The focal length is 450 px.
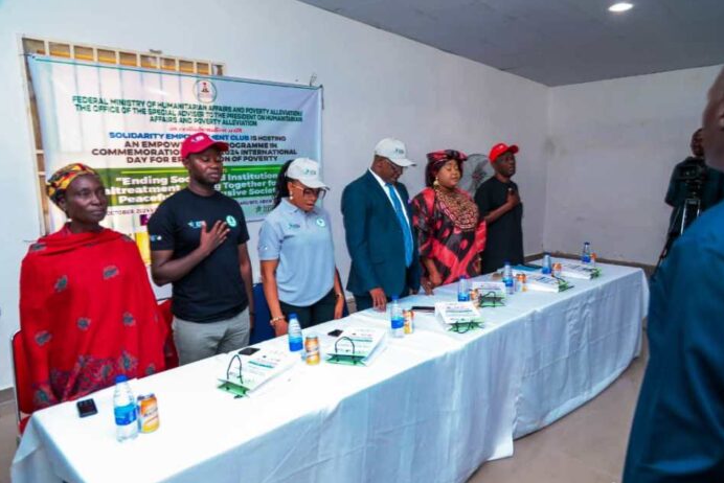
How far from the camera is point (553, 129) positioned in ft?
21.5

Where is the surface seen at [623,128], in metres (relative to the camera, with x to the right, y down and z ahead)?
(3.39, -1.48, 5.90)

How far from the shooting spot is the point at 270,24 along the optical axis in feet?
10.5

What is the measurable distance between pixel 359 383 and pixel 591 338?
165cm

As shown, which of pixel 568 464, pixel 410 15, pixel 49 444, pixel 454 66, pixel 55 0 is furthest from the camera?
pixel 454 66

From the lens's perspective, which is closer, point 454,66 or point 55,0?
point 55,0

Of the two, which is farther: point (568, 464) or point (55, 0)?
point (55, 0)

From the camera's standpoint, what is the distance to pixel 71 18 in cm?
239

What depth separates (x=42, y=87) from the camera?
91.1 inches

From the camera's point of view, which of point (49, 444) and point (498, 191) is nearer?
point (49, 444)

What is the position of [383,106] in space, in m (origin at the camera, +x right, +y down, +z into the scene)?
(0.19, -1.21, 4.07)

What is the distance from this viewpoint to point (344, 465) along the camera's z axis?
130cm

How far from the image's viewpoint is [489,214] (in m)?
3.04

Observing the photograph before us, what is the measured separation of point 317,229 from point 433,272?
0.85m

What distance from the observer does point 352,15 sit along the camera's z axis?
142 inches

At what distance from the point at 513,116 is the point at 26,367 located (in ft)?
18.7

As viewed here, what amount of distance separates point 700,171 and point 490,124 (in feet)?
7.70

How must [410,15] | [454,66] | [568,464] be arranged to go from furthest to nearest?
1. [454,66]
2. [410,15]
3. [568,464]

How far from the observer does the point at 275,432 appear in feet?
3.67

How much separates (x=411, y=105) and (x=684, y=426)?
4104mm

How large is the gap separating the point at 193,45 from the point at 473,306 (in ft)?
7.72

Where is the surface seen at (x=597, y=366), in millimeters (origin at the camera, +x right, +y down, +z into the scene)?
(1310, 694, 2520)

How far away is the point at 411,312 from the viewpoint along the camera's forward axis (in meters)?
1.85
